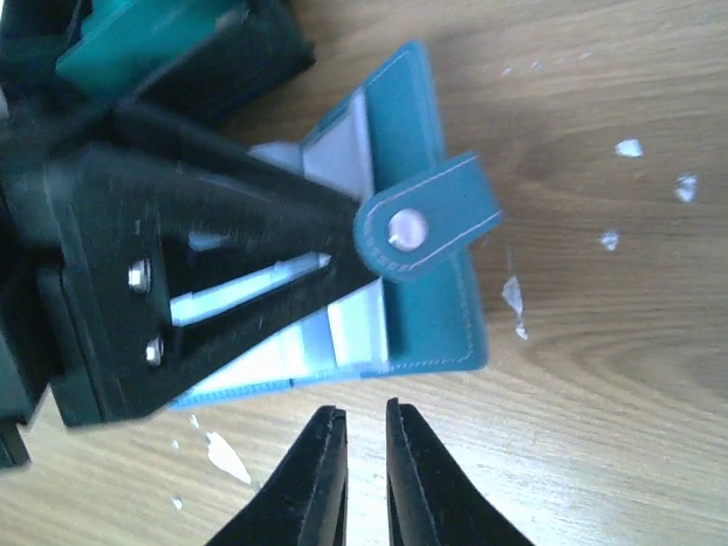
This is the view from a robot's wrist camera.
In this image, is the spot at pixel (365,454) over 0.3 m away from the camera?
No
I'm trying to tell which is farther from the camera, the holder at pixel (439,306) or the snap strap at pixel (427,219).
The holder
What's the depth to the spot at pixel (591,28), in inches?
6.2 in
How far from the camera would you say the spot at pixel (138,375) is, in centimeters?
10.9 cm
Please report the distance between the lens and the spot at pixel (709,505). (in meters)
0.138 m
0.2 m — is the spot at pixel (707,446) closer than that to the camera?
Yes
